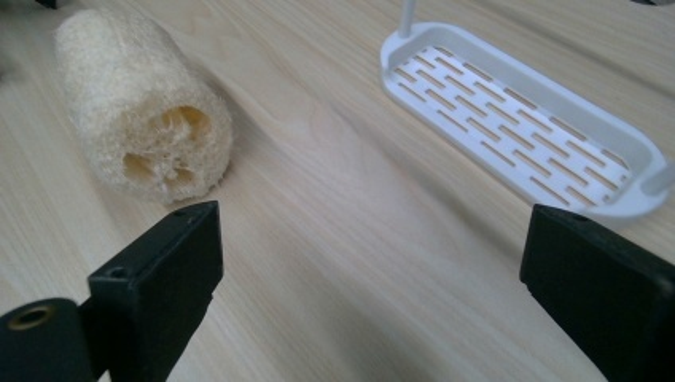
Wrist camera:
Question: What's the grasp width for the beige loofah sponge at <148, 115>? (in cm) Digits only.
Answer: 5.7

